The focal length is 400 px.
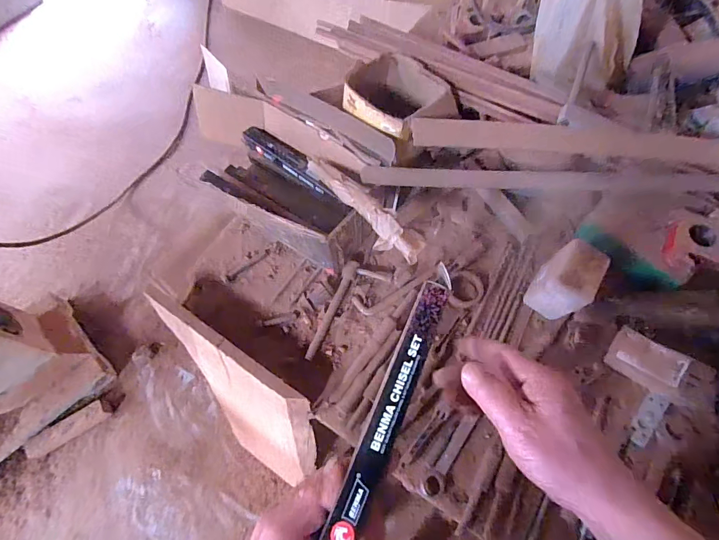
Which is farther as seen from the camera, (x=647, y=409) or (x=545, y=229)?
(x=545, y=229)

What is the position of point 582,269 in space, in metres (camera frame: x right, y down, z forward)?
(0.281, -0.001, 0.501)

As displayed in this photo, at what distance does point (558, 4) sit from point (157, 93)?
1707 mm

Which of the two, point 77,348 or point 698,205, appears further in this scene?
point 77,348

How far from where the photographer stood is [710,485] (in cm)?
47.9

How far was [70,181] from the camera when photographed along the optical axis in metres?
1.654

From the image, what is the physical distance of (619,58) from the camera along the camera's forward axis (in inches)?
25.92

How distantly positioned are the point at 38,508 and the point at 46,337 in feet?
1.566

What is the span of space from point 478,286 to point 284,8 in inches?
76.08

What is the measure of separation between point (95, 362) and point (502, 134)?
1.314m

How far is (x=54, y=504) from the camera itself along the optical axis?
1.129 meters

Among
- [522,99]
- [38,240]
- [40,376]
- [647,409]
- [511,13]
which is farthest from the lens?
[38,240]

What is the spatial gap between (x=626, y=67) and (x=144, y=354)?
1451 millimetres

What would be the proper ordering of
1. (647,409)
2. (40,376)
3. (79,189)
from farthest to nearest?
1. (79,189)
2. (40,376)
3. (647,409)

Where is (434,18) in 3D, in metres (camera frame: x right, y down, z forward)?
(0.164, -0.545, 0.861)

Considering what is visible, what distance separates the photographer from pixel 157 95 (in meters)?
1.768

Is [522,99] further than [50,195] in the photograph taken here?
No

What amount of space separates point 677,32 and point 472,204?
49.3 centimetres

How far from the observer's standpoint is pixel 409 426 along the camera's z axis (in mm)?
508

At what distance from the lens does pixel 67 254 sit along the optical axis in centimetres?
147.6

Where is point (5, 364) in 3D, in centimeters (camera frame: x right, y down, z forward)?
(-96.7, 25.8, 108.7)

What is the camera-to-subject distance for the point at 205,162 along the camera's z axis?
1513 mm

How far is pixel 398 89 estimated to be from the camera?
24.33 inches
